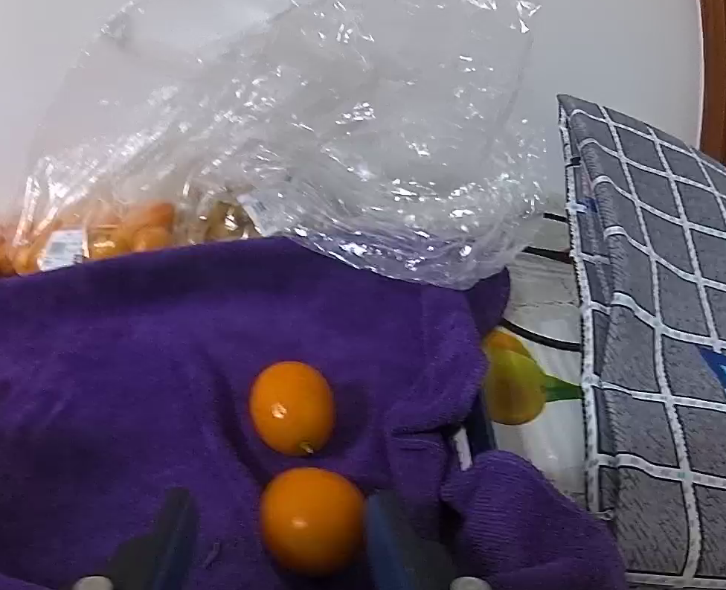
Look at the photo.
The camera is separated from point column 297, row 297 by 246 millimeters.
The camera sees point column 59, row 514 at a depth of 137 millimeters.
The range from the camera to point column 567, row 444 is 171 millimeters.
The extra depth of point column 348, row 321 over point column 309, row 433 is 76 millimeters.
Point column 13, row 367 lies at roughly 220 millimeters from the camera.
